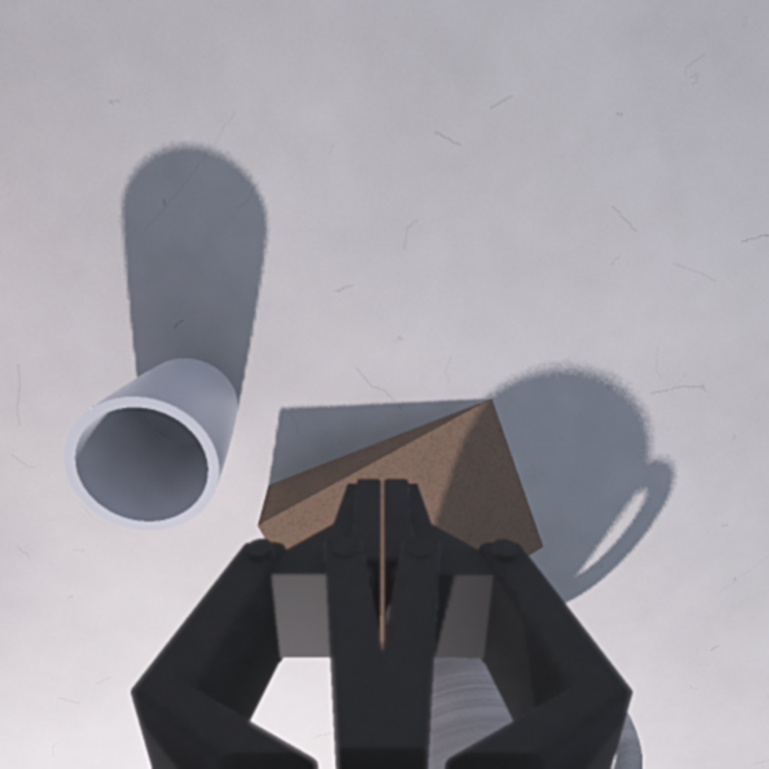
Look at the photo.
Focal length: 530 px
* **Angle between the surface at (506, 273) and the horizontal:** 0°
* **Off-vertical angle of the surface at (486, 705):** 1°
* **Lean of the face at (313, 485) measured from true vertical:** 0°
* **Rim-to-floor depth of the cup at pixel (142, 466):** 2.0 inches
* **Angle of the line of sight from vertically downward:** 20°
